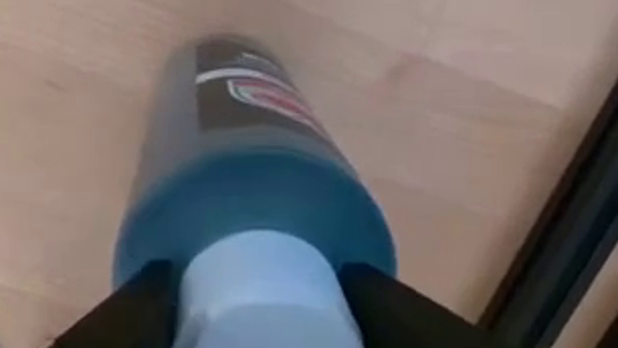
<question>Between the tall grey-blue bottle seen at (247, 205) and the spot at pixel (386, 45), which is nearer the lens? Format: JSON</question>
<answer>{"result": "tall grey-blue bottle seen at (247, 205)"}</answer>
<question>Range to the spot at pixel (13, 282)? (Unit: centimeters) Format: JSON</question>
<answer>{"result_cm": 24.7}</answer>
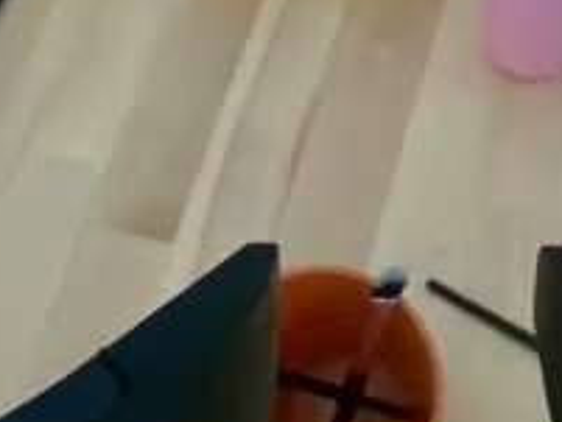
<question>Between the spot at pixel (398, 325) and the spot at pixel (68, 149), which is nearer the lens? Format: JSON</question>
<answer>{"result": "spot at pixel (398, 325)"}</answer>
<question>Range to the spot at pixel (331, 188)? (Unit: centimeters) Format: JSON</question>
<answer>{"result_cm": 43.9}</answer>
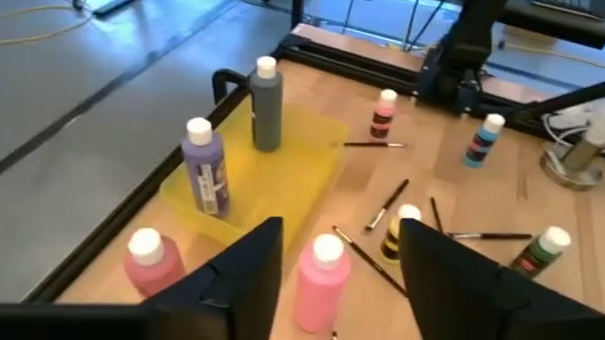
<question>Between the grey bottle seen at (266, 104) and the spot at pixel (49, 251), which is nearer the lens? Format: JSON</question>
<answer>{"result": "grey bottle seen at (266, 104)"}</answer>
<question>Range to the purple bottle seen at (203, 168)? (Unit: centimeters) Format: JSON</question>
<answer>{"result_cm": 45.3}</answer>
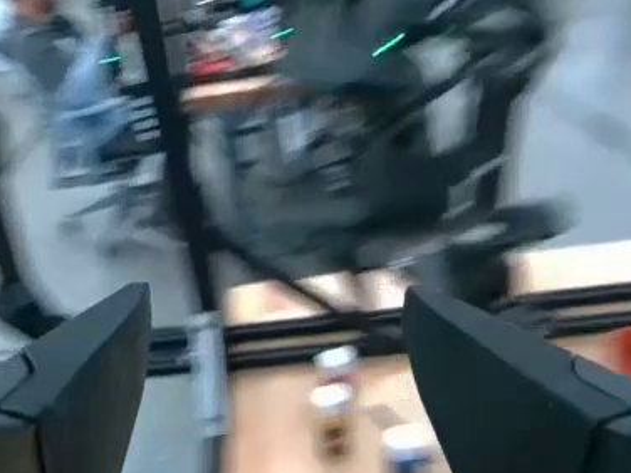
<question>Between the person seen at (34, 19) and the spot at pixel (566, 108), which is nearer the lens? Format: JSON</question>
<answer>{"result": "person seen at (34, 19)"}</answer>
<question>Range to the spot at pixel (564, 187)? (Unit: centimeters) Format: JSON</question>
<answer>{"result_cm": 279.6}</answer>
